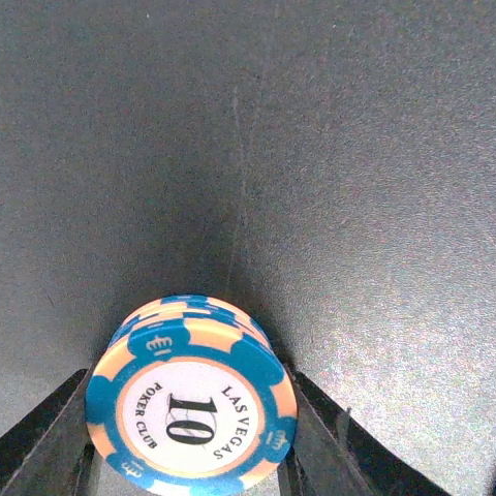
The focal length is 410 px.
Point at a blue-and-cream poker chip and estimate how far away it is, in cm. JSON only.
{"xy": [192, 407], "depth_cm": 7.6}
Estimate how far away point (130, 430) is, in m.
0.078
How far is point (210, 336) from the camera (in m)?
0.072
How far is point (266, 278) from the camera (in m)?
0.088
